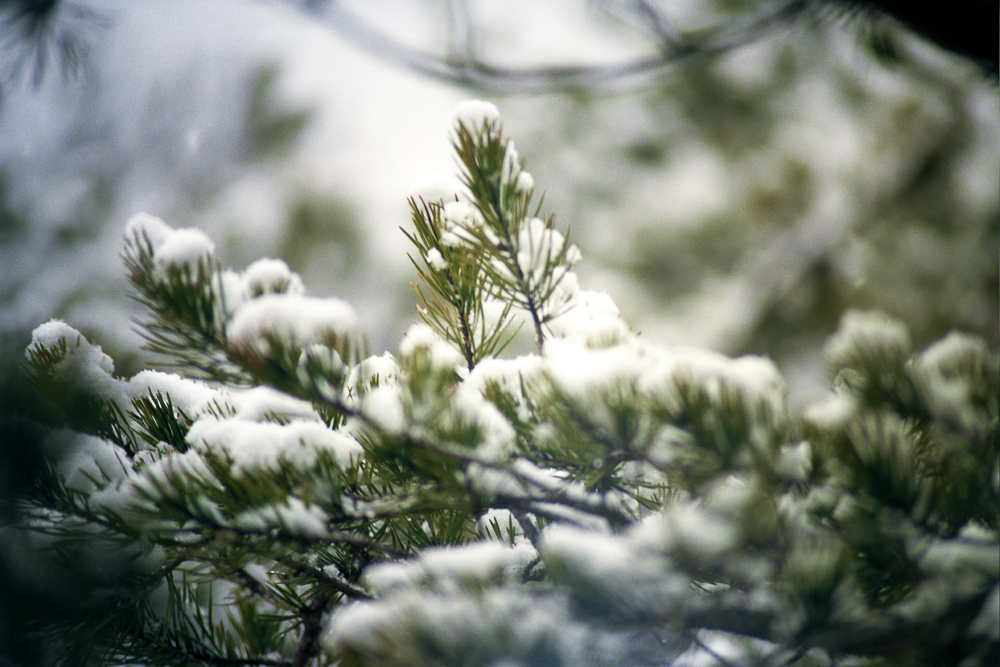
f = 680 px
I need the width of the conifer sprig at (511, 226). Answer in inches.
About 2.2 inches
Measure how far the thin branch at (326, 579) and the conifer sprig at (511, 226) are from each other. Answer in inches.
About 10.7 inches
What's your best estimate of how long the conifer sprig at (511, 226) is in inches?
About 6.2 inches
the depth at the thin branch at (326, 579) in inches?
About 18.2 inches
